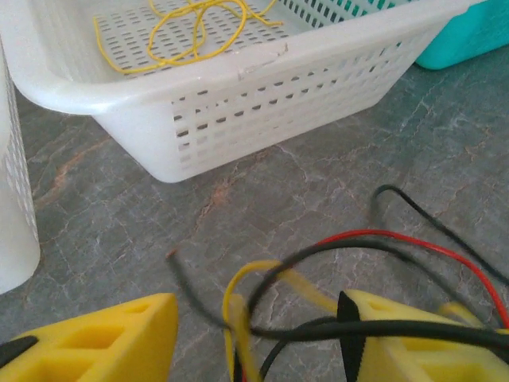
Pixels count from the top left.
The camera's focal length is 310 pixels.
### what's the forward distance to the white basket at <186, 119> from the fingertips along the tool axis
3.1 inches

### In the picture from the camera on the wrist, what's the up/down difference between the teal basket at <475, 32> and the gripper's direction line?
Up: 3.1 inches

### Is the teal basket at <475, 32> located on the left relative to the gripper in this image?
No

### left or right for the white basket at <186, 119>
Left

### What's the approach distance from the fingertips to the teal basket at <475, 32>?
8.7 inches

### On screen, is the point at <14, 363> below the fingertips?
Yes

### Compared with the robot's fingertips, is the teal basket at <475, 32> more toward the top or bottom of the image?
Top

